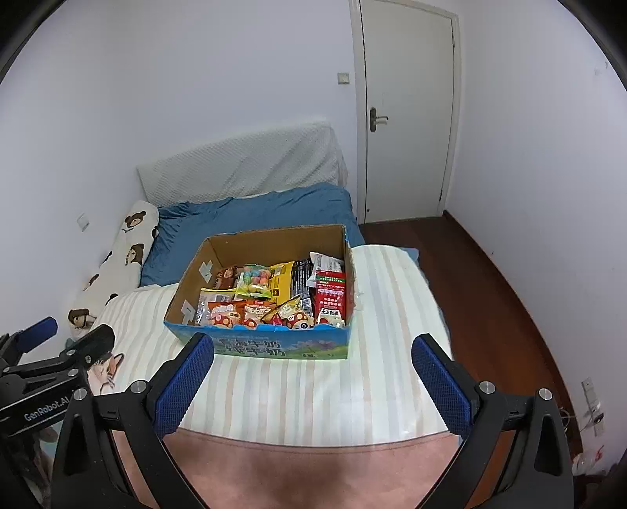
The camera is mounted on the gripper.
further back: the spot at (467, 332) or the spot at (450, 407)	the spot at (467, 332)
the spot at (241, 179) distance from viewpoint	146 cm
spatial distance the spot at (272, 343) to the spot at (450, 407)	35 cm
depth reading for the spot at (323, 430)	32 cm
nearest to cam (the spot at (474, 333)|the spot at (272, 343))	the spot at (272, 343)
